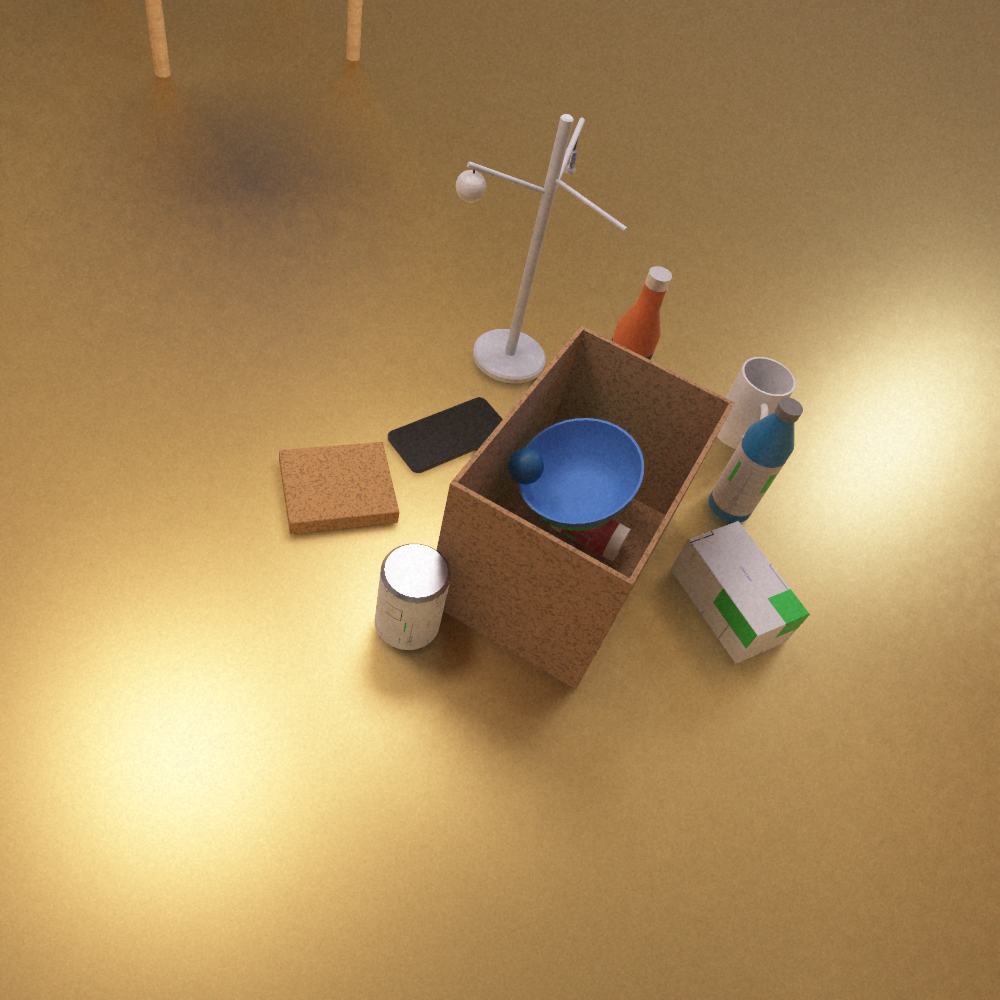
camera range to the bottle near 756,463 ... 108.3 cm
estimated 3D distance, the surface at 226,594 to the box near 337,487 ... 18.5 cm
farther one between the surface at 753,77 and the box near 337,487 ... the surface at 753,77
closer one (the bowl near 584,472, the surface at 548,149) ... the bowl near 584,472
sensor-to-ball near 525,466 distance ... 93.9 cm
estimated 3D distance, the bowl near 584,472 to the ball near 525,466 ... 10.7 cm
